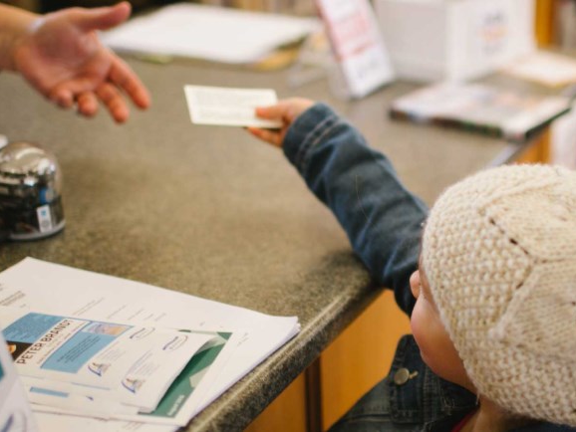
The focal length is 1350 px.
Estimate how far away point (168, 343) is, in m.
1.096
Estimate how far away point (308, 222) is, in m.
1.352
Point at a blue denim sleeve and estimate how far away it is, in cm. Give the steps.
Position in the image: (359, 195)
Endpoints: (306, 111), (412, 310)
Apparent size = sqrt((412 - 306)^2 + (310 - 111)^2) = 225 px
Actual size: about 21.3 cm
Distance from the camera = focal length * actual size / apparent size = 1350 * 21.3 / 225 = 127.8 cm
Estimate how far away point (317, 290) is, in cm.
122.0
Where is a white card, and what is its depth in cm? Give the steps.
Position in the image: (229, 107)
Endpoints: (185, 101), (275, 103)
Apparent size = sqrt((275 - 185)^2 + (103 - 101)^2) = 90 px
Actual size: about 9.3 cm
Distance from the camera = focal length * actual size / apparent size = 1350 * 9.3 / 90 = 139.5 cm
